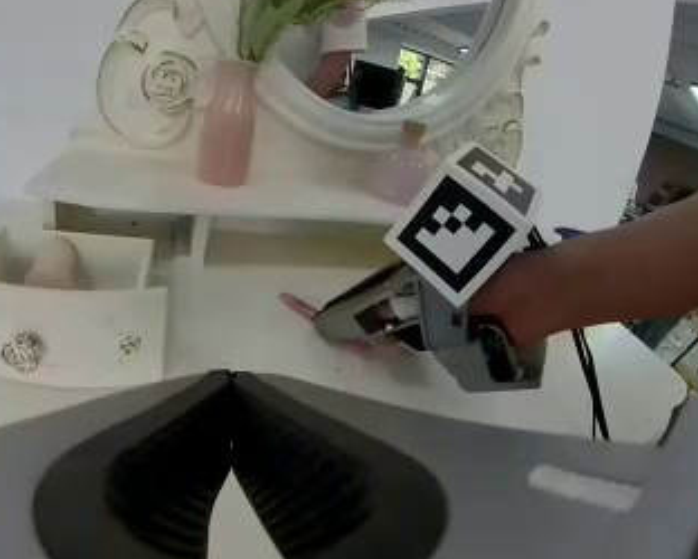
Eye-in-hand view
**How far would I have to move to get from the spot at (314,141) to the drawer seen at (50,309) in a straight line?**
Approx. 35.9 cm.

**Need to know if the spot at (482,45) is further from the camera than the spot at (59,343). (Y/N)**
Y.

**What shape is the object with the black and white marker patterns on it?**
It is a cube.

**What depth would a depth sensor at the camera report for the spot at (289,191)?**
Approx. 37.6 cm.

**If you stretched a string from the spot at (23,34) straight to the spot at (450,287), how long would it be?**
Approx. 51.0 cm.

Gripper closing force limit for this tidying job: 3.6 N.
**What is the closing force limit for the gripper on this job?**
The closing force limit is 3.6 N.

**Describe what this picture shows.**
A hand-held gripper with a black and white marker cube on it reaches for a pink item on a white vanity table, which has a mirror, a pink vase with green leaves, a pink bottle and an open drawer, while another gripper's dark jaws fill the bottom of the view.

